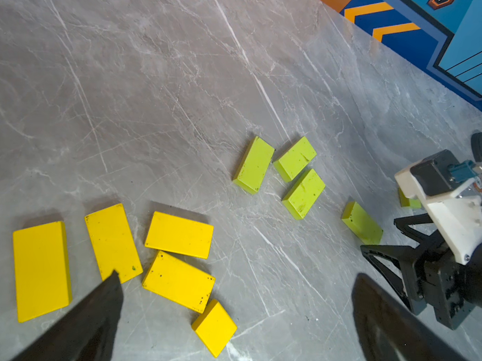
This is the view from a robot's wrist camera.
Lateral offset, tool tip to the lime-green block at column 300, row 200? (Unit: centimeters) Right 7.5 centimeters
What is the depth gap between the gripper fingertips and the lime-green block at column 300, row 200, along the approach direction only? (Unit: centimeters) About 17.4 centimeters
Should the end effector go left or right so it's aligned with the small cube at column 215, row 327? Left
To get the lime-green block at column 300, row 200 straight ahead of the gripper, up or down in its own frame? Down
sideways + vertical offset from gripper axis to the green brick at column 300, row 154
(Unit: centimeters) Right 8.0 centimeters, then down 5.4 centimeters
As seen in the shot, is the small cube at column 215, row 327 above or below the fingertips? Below
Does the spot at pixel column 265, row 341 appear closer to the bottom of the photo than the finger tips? Yes
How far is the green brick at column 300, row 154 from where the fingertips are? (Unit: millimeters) About 236 millimeters
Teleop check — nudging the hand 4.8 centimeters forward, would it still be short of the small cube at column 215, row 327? Yes
